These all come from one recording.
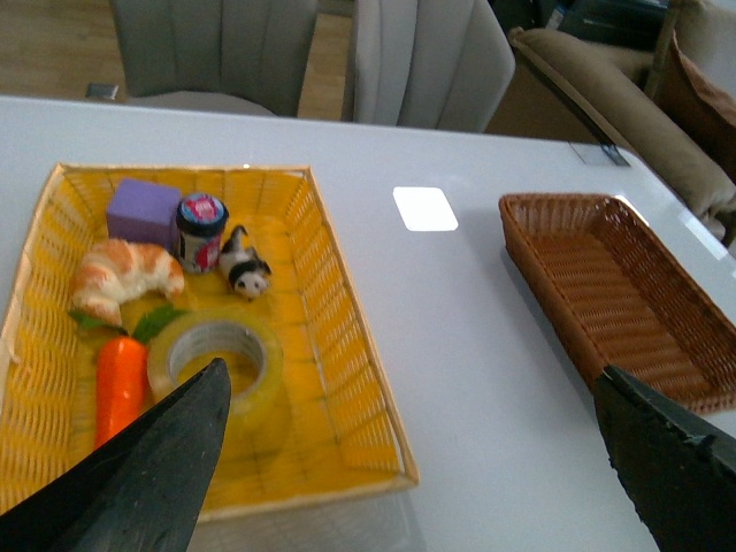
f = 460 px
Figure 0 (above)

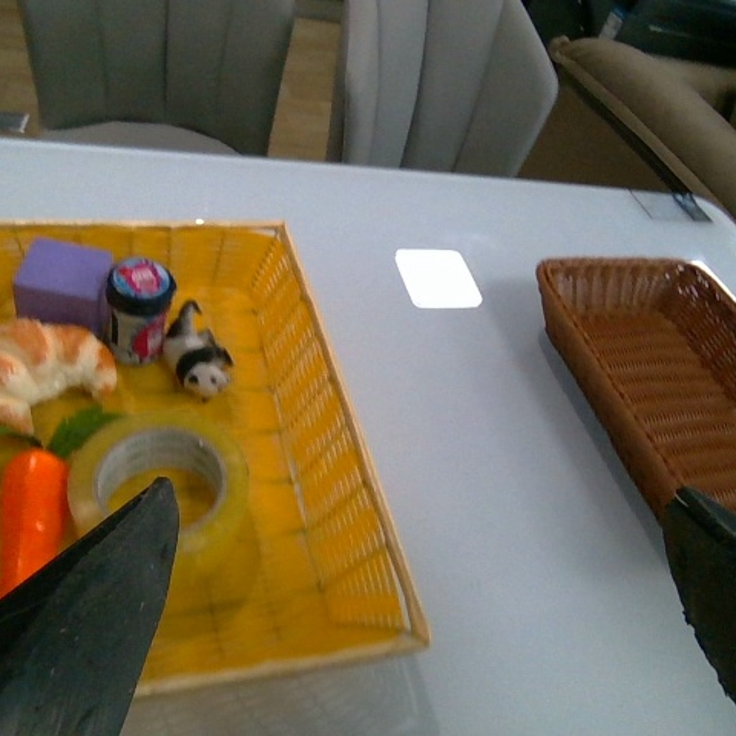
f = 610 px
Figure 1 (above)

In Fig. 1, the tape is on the left.
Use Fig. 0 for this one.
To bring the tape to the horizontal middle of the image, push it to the right.
